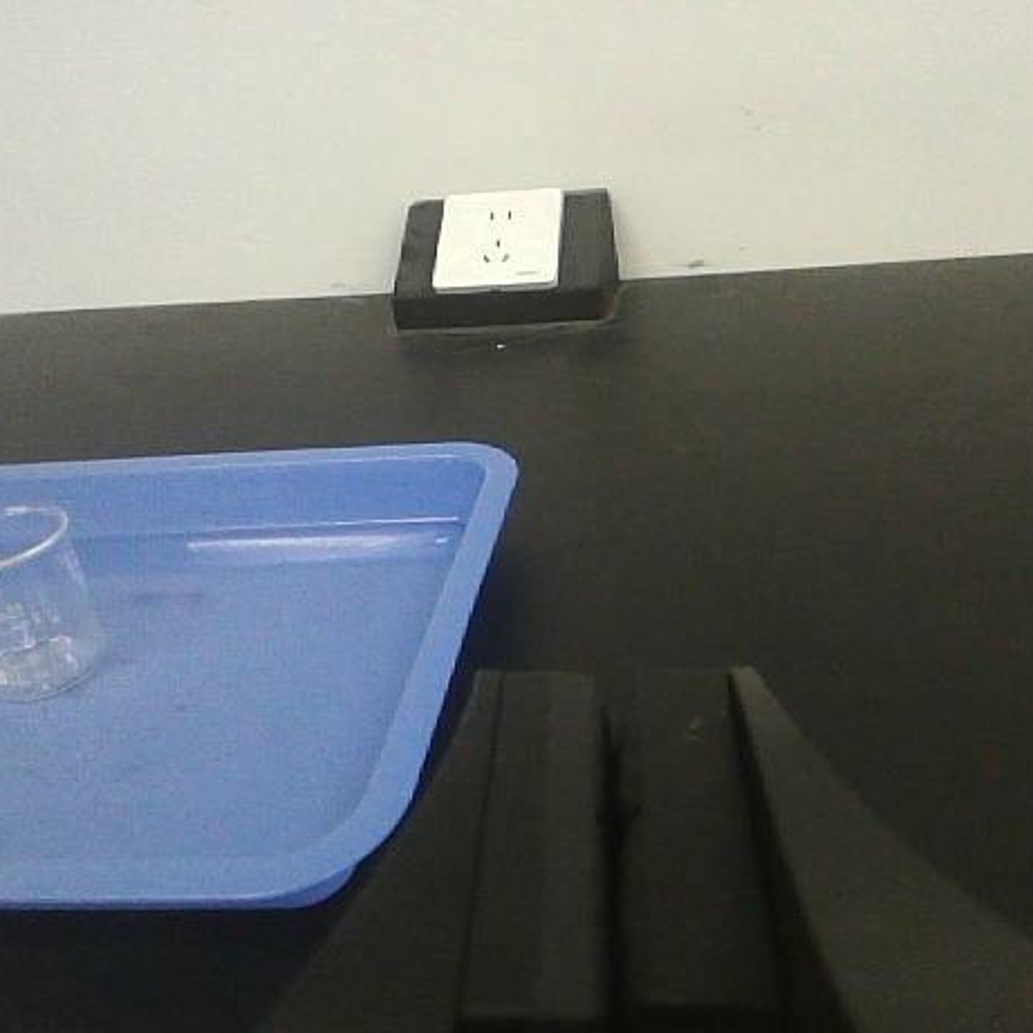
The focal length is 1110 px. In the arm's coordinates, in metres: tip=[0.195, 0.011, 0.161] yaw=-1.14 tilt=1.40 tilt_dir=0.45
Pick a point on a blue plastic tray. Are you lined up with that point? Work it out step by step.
Blue plastic tray: at (256, 720)
Going straight down, the gripper lands: below the picture
Gap right in the picture ≈ -0.142 m
Gap up in the picture ≈ 0.203 m
Picture right, in the arm's axes = (cos(yaw), sin(yaw)) = (cos(-1.14), sin(-1.14)) = (0.418, -0.909)
Picture up, in the arm's axes = (-sin(yaw), cos(yaw)) = (0.909, 0.418)
Move = gap right × picture right + gap up × picture up = -0.142 × (0.418, -0.909) + 0.203 × (0.909, 0.418) = (0.125, 0.214) m
Goal = tip + move = (0.195, 0.011) + (0.125, 0.214) = (0.320, 0.225) m
Distance to move = √(0.125² + 0.214²) = 0.248 m
Lined up (within 0.02 m)? 0.248 ≥ 0.02, so no
